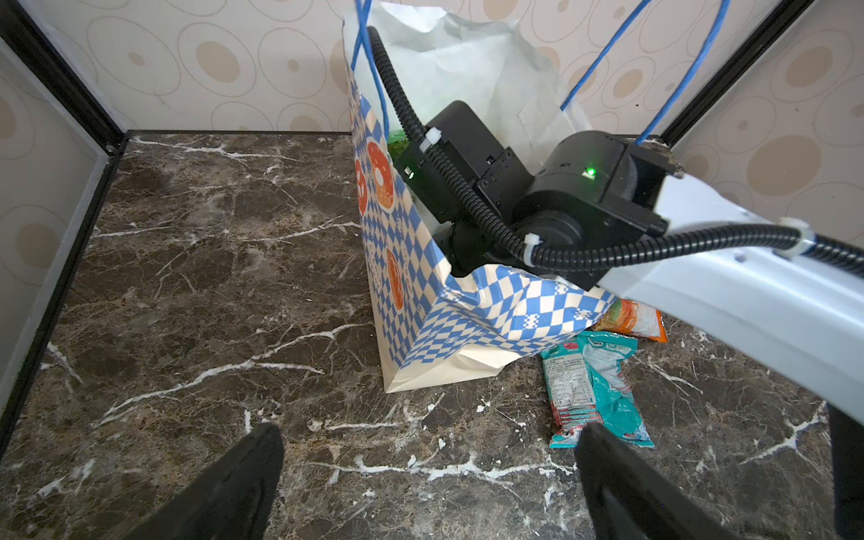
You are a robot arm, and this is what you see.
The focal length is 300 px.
- the bag at 454,327 distance from fingertips: 109 millimetres
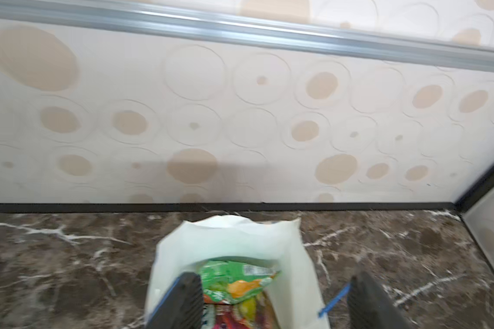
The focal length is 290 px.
- the bag at 235,238 distance from fingertips: 335 millimetres
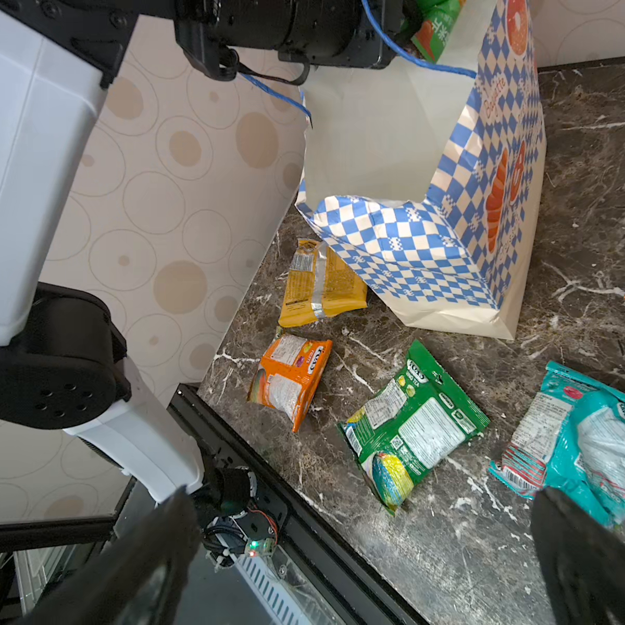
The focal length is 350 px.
- the slippery teal packet at 611,450 distance from fingertips: 322 millimetres
